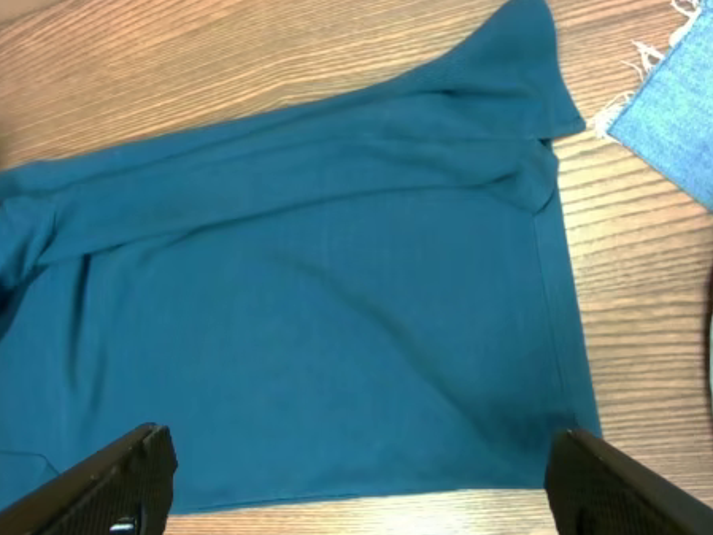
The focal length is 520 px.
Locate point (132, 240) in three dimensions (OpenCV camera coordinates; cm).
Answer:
(-21.2, -2.6, 48.7)

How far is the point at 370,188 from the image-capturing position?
421 mm

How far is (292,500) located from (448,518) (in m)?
0.13

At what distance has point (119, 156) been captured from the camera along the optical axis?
19.31 inches

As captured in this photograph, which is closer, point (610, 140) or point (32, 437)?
point (610, 140)

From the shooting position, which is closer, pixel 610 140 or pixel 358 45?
pixel 610 140

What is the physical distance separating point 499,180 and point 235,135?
9.13 inches

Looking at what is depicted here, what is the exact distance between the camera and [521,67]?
1.213ft

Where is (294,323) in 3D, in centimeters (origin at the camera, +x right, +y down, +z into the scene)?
(-5.3, 4.7, 44.0)

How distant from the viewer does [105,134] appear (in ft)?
1.66

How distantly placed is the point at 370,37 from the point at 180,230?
0.24 meters

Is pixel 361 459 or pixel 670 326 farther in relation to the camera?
pixel 361 459

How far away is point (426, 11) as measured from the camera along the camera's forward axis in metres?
0.42

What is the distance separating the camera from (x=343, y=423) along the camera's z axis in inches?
16.72

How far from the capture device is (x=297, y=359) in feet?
1.44

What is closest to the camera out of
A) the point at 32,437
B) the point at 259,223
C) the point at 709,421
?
the point at 709,421

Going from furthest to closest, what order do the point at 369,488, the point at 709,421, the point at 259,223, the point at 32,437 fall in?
the point at 32,437 > the point at 259,223 > the point at 369,488 > the point at 709,421

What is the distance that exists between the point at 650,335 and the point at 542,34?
22.7cm

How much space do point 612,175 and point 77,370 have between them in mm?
508

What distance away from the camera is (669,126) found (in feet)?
1.18

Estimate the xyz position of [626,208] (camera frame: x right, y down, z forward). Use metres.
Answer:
(0.195, -0.043, 0.369)

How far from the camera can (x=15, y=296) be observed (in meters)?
0.53

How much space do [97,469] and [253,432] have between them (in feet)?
1.30
